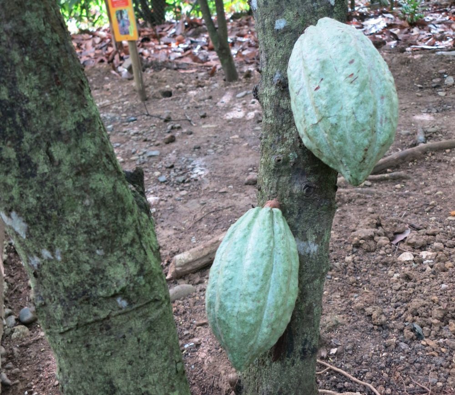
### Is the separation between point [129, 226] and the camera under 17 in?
No.

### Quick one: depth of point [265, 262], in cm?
79.3

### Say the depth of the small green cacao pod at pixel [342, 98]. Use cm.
76.7

